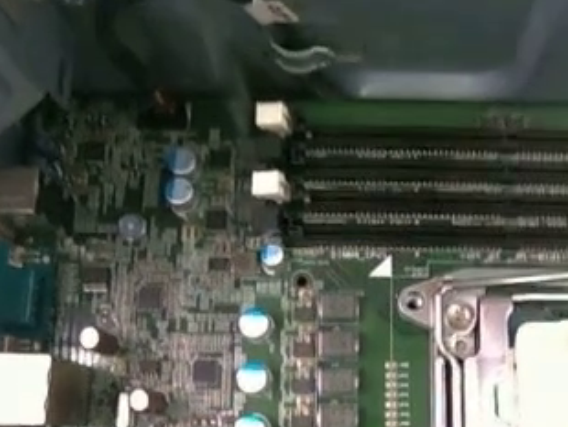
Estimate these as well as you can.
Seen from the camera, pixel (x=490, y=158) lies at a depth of 21.8 centimeters.
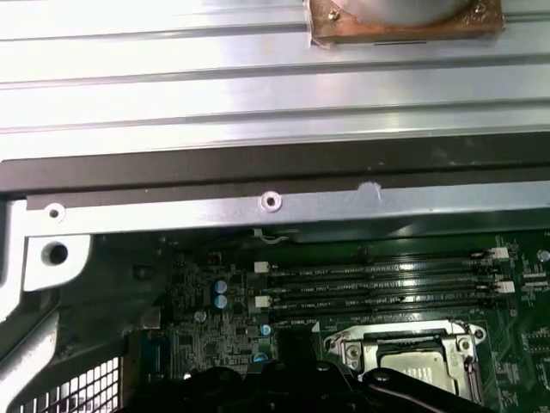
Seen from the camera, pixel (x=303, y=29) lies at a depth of 28.2 centimeters.
